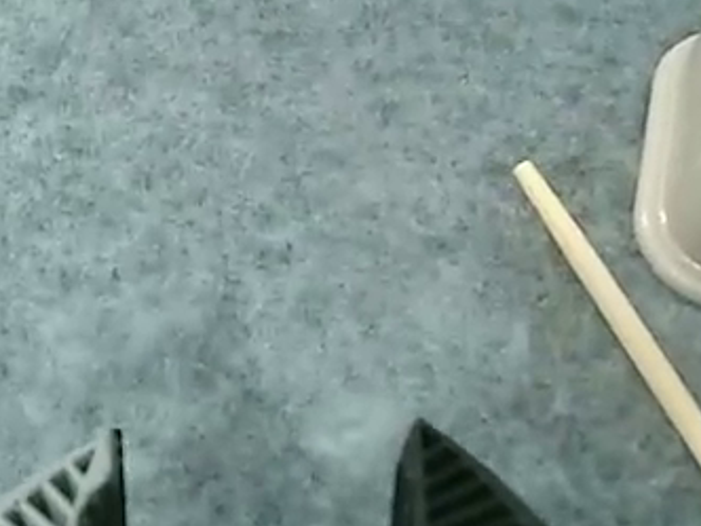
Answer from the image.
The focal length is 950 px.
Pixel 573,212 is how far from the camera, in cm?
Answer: About 21.7cm.
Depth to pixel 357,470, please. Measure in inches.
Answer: Somewhere near 7.4in.
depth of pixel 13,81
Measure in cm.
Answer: Looks like 22.0cm.
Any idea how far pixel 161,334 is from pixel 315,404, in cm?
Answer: About 3.5cm.
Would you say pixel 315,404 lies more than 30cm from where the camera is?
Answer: No.
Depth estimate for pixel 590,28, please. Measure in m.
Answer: Around 0.240m.
